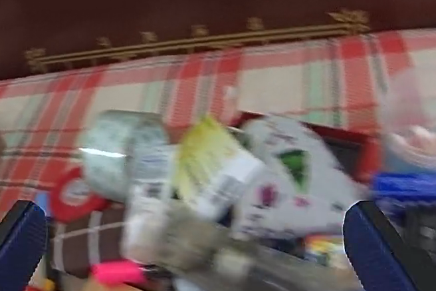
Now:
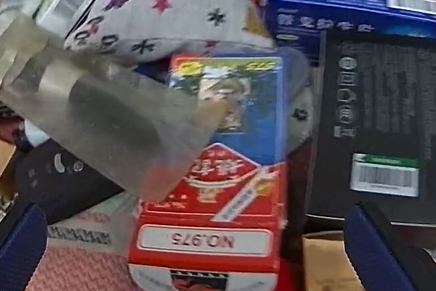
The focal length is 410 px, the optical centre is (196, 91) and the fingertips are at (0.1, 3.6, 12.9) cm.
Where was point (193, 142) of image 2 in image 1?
out of view
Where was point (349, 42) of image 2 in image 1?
[426, 214]
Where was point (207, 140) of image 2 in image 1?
out of view
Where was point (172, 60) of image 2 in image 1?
[306, 239]
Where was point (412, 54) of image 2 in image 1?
out of view
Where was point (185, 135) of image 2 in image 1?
out of view
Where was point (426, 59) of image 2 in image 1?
out of view
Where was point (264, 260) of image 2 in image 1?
out of view
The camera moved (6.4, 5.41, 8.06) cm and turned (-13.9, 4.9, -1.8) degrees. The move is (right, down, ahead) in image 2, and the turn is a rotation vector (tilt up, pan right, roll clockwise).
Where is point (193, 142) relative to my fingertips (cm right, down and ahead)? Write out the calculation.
Same point in image 1: out of view, so can't triangulate
Estimated depth ≈ 16.8 cm
Right of the camera = (x - centre x) × depth / focal length = (193 - 196) × 16.8 / 410 = -0.1 cm
Down from the camera = (y - centre y) × depth / focal length = (142 - 91) × 16.8 / 410 = 2.1 cm
Offset = (right, down, depth) - fingertips = (-0.1, 2.1, 16.8) - (0.1, 3.6, 12.9) = (-0.2, -1.5, 3.9) cm
Is that point where the fingertips would close? no
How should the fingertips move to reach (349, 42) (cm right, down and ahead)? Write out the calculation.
Same point in image 1: (426, 214)
Lens distortion: too large to triangulate
Estimated depth ≈ 19.5 cm
Right of the camera ≈ 7.7 cm
Down from the camera ≈ -2.5 cm
Offset = (right, down, depth) - fingertips = (7.7, -2.5, 19.5) - (0.1, 3.6, 12.9) = (7.6, -6.1, 6.6) cm
Is that point where the fingertips would close? no
